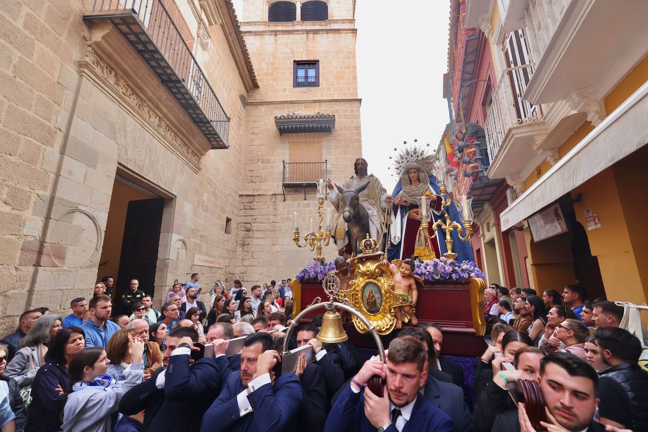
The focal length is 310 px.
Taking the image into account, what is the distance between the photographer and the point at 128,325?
386 centimetres

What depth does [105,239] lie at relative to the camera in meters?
9.80

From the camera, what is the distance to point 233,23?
11375 millimetres

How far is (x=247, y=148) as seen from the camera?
13.8 metres

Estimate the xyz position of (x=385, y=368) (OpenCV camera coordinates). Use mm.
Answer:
(314, 779, 1587)

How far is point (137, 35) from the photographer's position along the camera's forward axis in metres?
5.20

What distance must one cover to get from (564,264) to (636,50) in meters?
5.14

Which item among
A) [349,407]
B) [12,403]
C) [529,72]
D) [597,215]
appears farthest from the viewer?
[529,72]

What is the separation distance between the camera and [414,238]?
423cm

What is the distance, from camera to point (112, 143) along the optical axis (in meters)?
5.64

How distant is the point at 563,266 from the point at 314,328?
24.1ft

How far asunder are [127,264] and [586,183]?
31.4 ft

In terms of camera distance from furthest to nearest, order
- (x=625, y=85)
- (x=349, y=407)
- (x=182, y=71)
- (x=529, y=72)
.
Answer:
1. (x=182, y=71)
2. (x=529, y=72)
3. (x=625, y=85)
4. (x=349, y=407)

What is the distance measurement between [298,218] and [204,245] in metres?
5.84

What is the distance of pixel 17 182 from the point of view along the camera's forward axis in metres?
3.96

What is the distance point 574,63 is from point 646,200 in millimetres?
2053

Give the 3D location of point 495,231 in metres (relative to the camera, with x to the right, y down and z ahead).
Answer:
(5.97, 0.55, 10.82)

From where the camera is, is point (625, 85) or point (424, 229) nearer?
point (424, 229)

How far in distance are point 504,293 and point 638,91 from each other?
580 centimetres

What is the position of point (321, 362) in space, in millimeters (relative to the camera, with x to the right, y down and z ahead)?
(-19, 1069, 2264)

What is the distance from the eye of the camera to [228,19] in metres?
11.1

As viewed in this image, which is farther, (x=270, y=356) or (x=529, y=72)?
(x=529, y=72)
